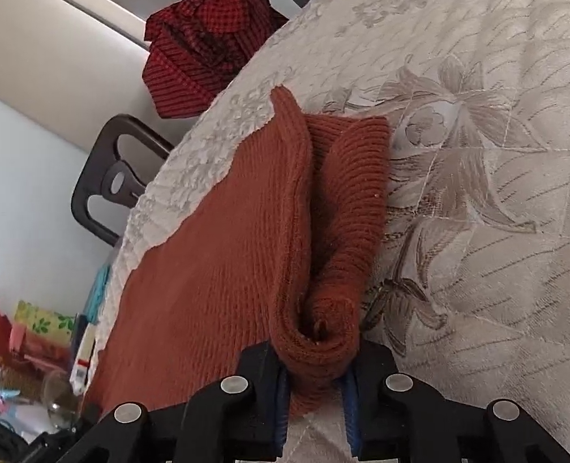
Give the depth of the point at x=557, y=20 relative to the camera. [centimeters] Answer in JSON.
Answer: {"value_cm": 9.1}
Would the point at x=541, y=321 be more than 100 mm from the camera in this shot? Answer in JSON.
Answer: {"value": false}
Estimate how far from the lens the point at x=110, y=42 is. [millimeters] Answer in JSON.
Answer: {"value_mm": 843}
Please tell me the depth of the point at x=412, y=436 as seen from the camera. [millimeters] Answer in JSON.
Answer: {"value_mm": 59}
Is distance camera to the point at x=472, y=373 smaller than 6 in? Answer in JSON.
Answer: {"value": true}
